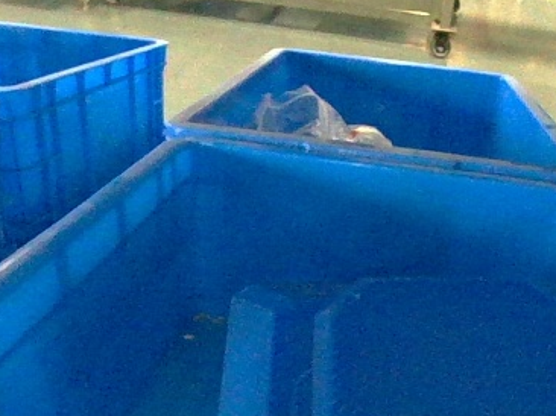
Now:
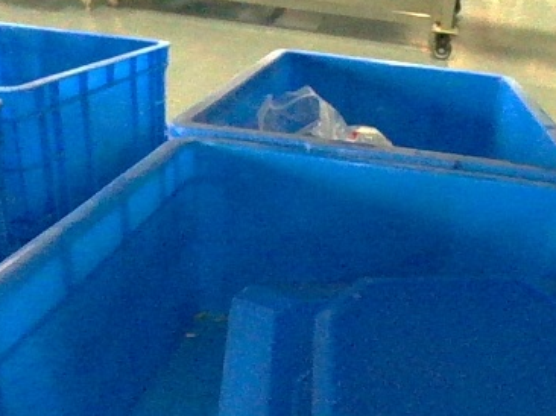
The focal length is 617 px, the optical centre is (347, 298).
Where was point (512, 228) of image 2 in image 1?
[512, 228]
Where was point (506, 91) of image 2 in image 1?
[506, 90]
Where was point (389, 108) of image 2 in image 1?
[389, 107]
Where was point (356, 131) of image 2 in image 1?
[355, 130]
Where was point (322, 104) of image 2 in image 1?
[321, 103]
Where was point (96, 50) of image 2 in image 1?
[93, 50]
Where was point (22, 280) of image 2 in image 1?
[17, 283]
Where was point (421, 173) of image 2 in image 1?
[421, 173]
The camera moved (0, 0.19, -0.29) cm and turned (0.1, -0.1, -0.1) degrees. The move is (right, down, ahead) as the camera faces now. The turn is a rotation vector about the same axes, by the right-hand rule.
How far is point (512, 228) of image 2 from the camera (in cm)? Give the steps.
Same point in image 1: (512, 228)
Lens distortion: small
Corrected for the turn = (512, 228) rotated by (-0.1, 0.1, 0.1) degrees = (513, 229)
Parallax in x = 513 − 512 = 1 px, too small to triangulate
Depth ≈ 48.1 cm
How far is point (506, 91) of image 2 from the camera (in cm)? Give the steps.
Same point in image 1: (506, 90)
Lens distortion: small
Corrected for the turn = (506, 90) rotated by (-0.1, 0.1, 0.1) degrees = (507, 91)
Parallax in x = 507 − 506 = 1 px, too small to triangulate
Depth ≈ 82.6 cm
